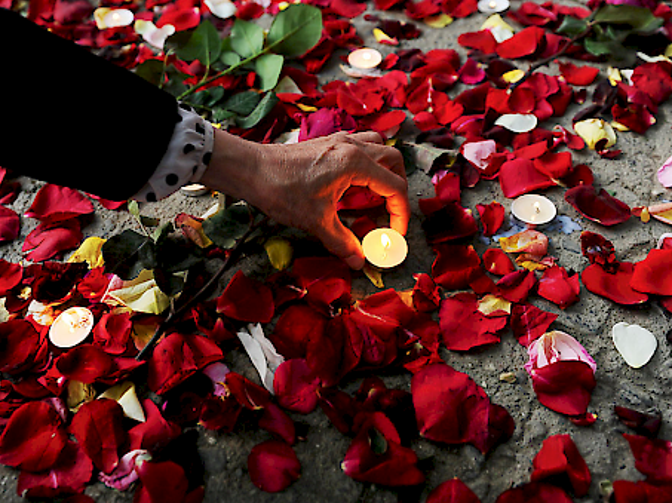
What is the Euclidean distance between the polka dot cuff at (x=181, y=156) and the spot at pixel (x=607, y=389)? A rough figure will do.
Answer: 15 inches
Range to the polka dot cuff? A rough figure will do.
Answer: 21 inches
How far is the spot at pixel (x=497, y=147) from where the picture was taken? A rough figure will do.
Answer: 29 inches
please estimate depth for the spot at pixel (x=126, y=45)
A rough figure will do.
Answer: 35 inches
What distance is there between the spot at pixel (x=497, y=147) and the spot at pixel (x=126, y=45)? A rough figure will do.
Answer: 19 inches
